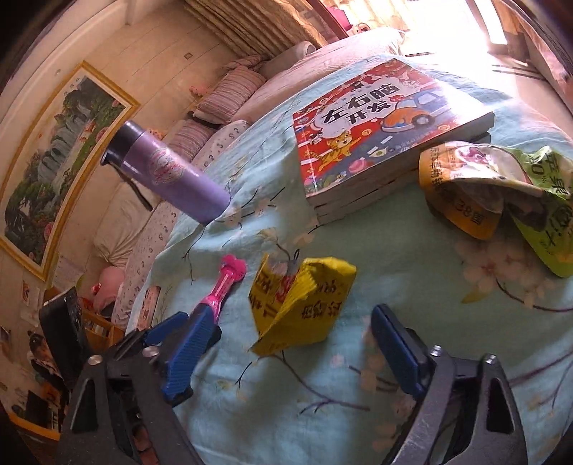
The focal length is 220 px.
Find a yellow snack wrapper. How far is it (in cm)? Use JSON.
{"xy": [301, 317], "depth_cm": 10.2}
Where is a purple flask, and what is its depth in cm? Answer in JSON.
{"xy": [140, 155], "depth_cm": 21.4}
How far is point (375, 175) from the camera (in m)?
0.13
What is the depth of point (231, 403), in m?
0.14
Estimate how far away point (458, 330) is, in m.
0.08
